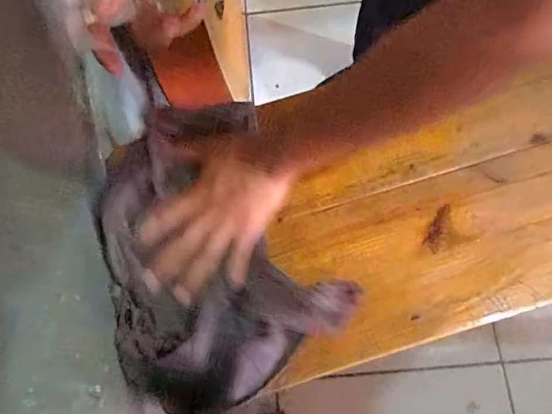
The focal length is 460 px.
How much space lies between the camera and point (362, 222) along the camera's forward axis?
0.493m

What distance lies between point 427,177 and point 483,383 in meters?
0.520

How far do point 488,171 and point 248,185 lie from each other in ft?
0.866

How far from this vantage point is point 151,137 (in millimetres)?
488

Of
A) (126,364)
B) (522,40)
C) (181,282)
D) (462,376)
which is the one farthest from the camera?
(462,376)

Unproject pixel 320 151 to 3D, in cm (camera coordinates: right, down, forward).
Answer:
(4.4, -5.5, 46.3)

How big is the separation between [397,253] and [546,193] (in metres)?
0.172

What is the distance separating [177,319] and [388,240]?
228mm

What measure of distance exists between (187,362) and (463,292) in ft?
0.905

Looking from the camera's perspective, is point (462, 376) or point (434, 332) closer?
point (434, 332)

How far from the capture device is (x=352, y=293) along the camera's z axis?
46.2 cm

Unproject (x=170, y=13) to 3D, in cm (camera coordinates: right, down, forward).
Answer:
(-8.4, -15.4, 36.9)

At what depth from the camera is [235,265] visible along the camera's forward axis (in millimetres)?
469

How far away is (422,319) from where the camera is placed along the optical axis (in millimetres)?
456

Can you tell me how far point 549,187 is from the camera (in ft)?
1.635

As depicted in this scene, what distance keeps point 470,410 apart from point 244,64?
796 mm

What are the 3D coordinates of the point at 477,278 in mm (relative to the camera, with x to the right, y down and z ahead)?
(201, 71, 469)

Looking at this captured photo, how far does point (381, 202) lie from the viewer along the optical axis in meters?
0.500

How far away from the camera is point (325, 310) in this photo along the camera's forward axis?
1.491ft

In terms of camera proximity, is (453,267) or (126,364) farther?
(453,267)

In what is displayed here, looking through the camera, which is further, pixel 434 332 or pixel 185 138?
pixel 185 138

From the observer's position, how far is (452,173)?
51.3 centimetres

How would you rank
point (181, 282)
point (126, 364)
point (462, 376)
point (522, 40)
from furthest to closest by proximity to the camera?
point (462, 376) > point (181, 282) > point (126, 364) > point (522, 40)
